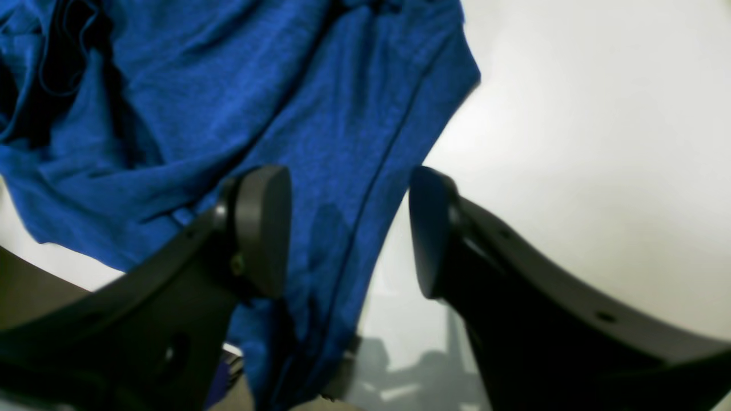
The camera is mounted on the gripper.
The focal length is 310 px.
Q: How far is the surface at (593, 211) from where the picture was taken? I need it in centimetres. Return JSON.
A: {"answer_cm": 11.6}
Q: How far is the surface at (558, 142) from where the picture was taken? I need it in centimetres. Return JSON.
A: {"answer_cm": 12.0}
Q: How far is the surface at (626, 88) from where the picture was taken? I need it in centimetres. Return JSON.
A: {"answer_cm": 11.3}
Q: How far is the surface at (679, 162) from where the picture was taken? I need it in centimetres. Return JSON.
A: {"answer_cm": 10.8}
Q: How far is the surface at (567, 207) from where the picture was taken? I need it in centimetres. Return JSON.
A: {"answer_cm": 11.9}
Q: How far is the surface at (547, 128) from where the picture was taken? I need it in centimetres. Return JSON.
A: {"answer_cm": 12.2}
